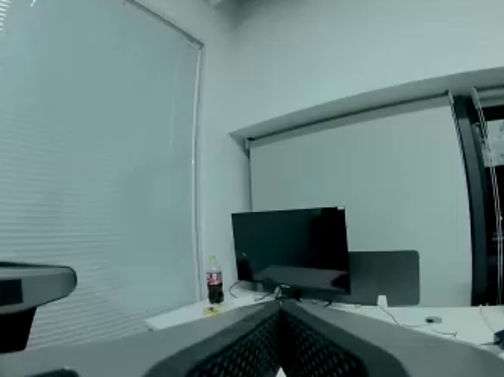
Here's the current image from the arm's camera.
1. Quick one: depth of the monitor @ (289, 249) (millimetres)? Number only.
1035
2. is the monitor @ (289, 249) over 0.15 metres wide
yes
